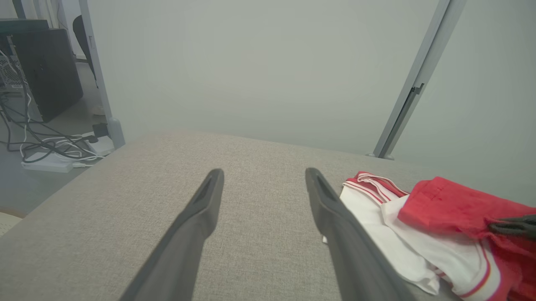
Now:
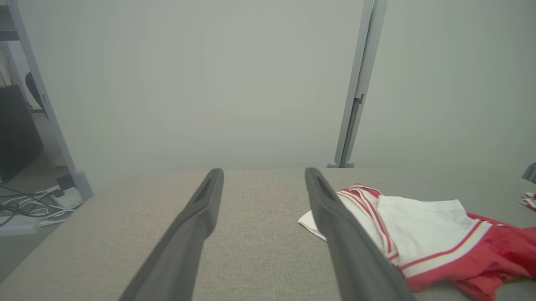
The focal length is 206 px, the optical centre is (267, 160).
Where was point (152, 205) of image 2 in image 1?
[188, 159]
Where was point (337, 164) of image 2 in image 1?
[376, 155]
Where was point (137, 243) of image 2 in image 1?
[172, 193]
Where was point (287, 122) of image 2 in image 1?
[331, 101]
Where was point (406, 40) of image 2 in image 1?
[488, 28]
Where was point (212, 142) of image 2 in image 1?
[248, 111]
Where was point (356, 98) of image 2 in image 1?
[413, 88]
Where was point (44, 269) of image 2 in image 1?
[75, 202]
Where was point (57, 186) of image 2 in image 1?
[92, 132]
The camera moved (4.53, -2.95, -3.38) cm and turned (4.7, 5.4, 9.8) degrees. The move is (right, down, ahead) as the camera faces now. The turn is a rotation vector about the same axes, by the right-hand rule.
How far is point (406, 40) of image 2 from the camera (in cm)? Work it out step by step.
In image 1: (488, 28)
Lens distortion: too large to triangulate
Depth by eye ≈ 65.1 cm
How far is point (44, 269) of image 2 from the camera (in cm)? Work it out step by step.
In image 1: (75, 202)
Lens distortion: too large to triangulate
Depth by eye ≈ 24.8 cm
